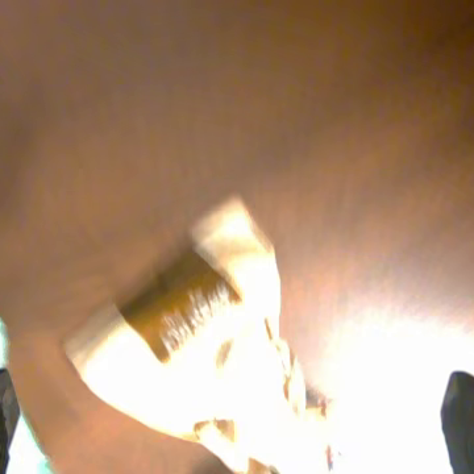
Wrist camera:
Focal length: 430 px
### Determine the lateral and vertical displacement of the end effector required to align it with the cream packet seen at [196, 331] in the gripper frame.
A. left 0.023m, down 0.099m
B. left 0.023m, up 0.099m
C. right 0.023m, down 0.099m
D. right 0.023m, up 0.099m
A

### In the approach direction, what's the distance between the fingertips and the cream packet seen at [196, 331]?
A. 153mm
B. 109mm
A

